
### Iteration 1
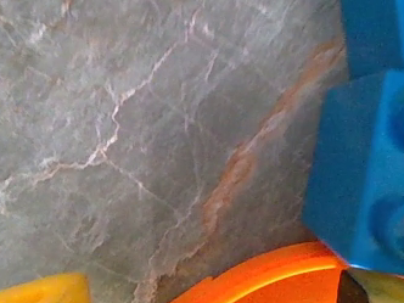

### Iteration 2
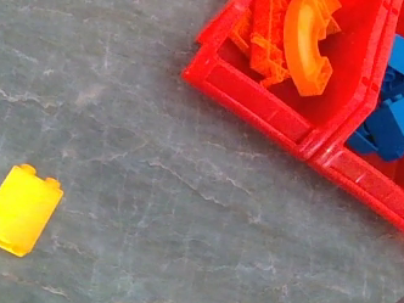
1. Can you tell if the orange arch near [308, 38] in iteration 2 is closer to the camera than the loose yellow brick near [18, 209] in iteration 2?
no
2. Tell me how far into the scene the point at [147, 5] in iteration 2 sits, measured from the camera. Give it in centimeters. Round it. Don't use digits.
thirty-eight centimetres
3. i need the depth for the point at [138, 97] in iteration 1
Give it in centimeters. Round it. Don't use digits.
eleven centimetres
